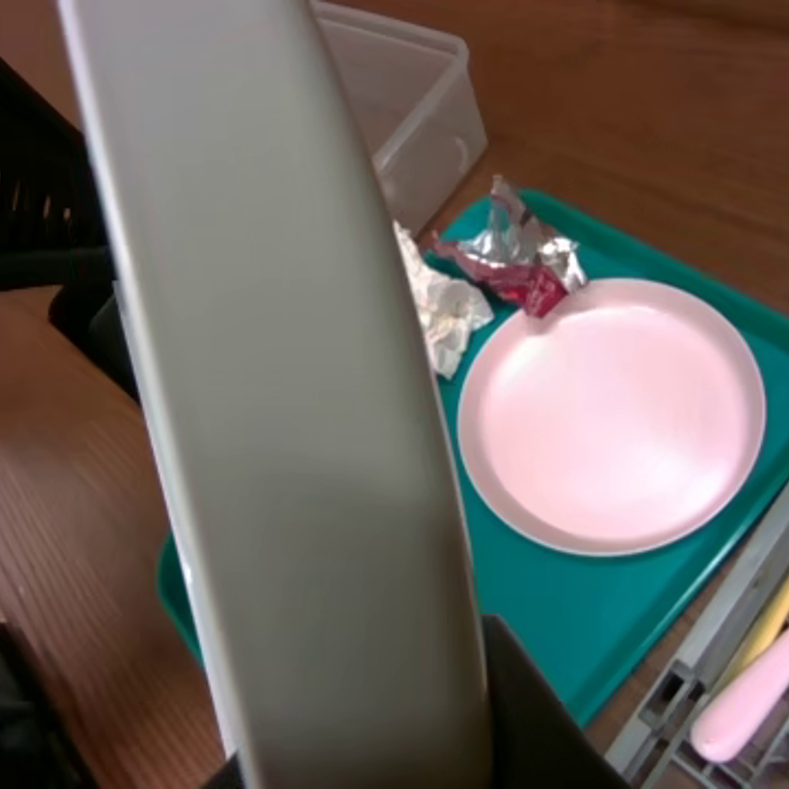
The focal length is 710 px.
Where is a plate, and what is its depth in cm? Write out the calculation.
Position in the image: (612, 397)
Edge pixels: (471, 480), (753, 359)
Span in pixels = sqrt((753 - 471)^2 + (480 - 359)^2) = 307 px
True span: about 18.7 cm
Distance = focal length * true span / span in pixels = 710 * 18.7 / 307 = 43.2 cm
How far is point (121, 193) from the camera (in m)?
0.06
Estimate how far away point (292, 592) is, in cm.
6.1
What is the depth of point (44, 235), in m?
0.18
